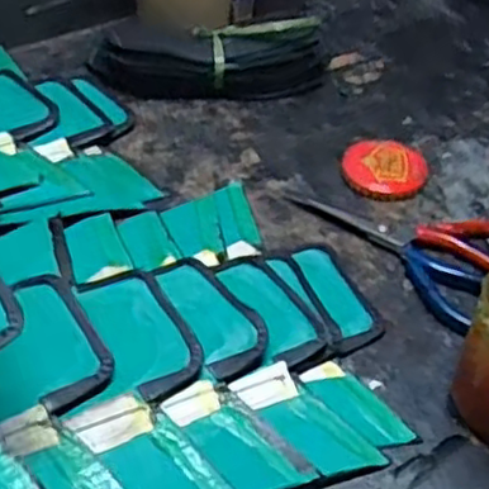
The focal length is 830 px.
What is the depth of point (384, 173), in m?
0.58
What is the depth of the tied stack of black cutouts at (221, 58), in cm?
63.1
